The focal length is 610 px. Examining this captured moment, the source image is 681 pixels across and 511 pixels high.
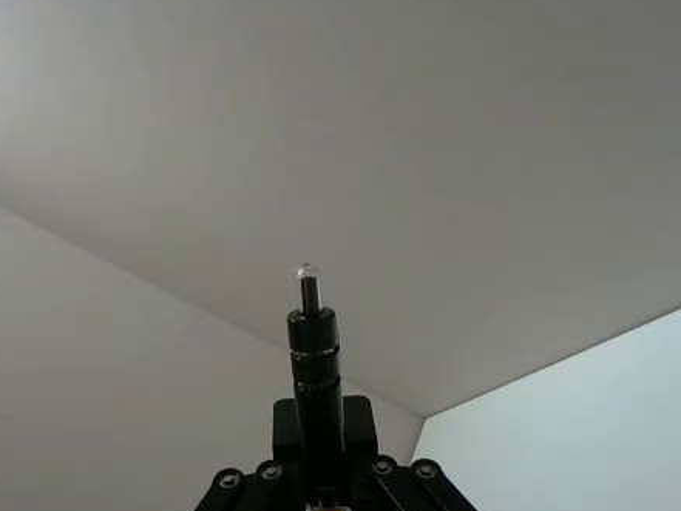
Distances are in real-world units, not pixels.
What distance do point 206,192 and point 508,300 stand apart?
12.07 inches

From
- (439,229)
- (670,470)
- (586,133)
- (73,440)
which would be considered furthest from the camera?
(73,440)

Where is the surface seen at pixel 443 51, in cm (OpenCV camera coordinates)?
(5.9, -11.7, 34.9)

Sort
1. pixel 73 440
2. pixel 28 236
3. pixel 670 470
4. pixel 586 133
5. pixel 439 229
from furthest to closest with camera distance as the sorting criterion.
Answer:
1. pixel 28 236
2. pixel 73 440
3. pixel 439 229
4. pixel 670 470
5. pixel 586 133

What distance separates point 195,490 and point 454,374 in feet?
1.317

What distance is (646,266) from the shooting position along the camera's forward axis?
44.3 cm

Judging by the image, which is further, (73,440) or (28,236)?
(28,236)

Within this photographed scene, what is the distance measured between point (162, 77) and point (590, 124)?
0.312 metres

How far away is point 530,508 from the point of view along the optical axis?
1.816ft

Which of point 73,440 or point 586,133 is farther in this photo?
point 73,440

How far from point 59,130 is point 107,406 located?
0.433 m

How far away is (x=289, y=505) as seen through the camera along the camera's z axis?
146 millimetres

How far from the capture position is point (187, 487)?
0.848 metres

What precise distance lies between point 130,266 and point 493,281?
573 mm

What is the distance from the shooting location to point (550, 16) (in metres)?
0.308

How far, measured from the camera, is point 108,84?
0.504 metres

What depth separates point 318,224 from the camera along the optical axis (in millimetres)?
567

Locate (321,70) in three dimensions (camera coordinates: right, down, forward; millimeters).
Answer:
(-12, -122, 397)

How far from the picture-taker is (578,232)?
1.443 ft

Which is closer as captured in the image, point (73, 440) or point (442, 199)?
point (442, 199)

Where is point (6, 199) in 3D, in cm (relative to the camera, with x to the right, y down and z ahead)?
(-49.2, -8.2, 86.6)

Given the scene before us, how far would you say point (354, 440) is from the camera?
15.1cm

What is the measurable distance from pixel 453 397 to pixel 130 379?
46.4 centimetres
